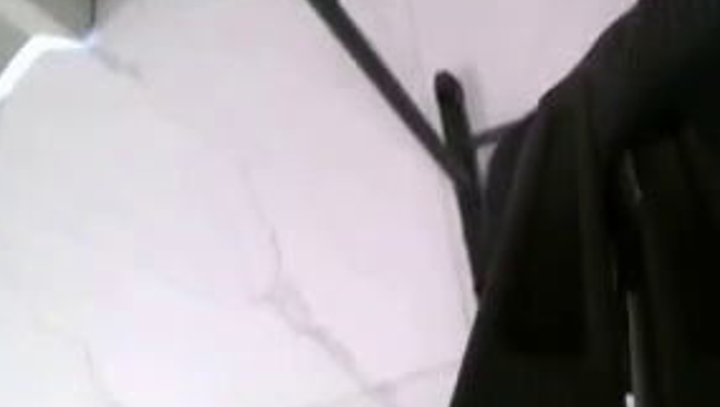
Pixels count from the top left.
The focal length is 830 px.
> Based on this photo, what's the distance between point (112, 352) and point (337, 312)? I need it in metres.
roughly 0.35 m
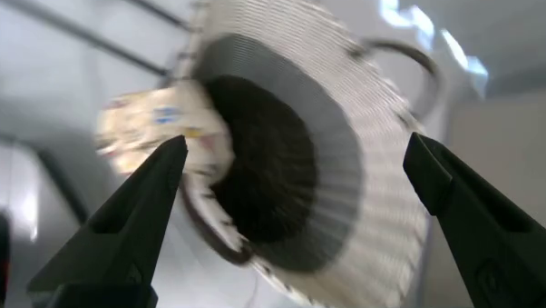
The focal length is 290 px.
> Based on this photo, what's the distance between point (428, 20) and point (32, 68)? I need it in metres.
roughly 1.30 m
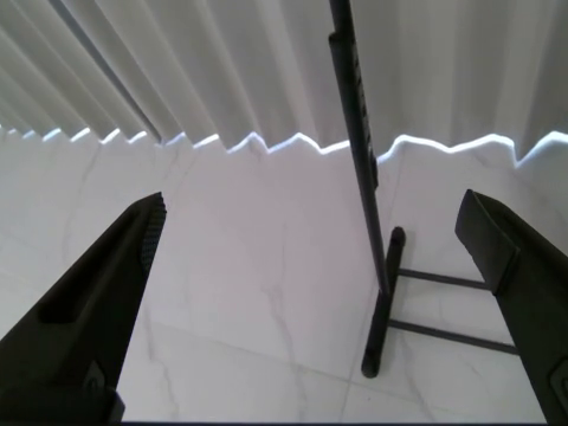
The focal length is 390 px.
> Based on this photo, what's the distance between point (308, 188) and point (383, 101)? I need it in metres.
roughly 0.38 m
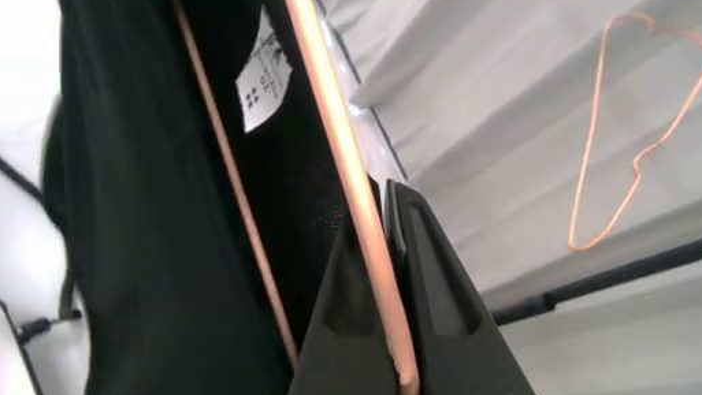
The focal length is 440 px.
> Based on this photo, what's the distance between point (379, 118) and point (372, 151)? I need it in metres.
roughly 0.16 m
